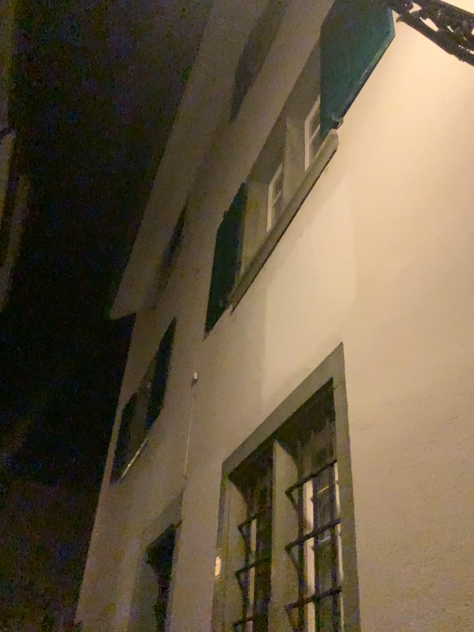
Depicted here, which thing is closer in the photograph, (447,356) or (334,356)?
(447,356)

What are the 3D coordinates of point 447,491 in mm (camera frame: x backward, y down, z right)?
(-1849, 549, 656)

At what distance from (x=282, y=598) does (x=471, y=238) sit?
2034 mm

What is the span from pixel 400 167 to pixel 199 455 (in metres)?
3.03

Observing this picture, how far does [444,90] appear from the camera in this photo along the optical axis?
2.47m

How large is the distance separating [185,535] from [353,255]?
8.98ft

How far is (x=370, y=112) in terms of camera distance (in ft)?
10.6

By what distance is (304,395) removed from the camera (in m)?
3.16

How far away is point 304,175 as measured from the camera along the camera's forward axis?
13.4ft

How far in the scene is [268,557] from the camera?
3.33 m

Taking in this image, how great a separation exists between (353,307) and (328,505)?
0.94m

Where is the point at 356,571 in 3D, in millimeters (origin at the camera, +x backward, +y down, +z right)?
(-2306, 995, 464)

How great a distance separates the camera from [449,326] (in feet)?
6.73

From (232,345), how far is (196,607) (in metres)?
1.92

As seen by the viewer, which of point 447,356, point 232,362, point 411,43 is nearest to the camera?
point 447,356

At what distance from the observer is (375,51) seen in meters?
3.29

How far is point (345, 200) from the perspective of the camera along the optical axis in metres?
3.27

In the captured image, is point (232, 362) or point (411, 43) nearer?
point (411, 43)

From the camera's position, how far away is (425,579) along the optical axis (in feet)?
6.06

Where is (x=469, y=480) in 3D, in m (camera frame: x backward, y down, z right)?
(-1.76, 0.49, 0.69)

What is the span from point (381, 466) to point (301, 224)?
6.60ft

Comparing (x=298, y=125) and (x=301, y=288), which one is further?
(x=298, y=125)

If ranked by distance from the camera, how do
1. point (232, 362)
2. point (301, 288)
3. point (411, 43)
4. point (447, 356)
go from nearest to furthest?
1. point (447, 356)
2. point (411, 43)
3. point (301, 288)
4. point (232, 362)
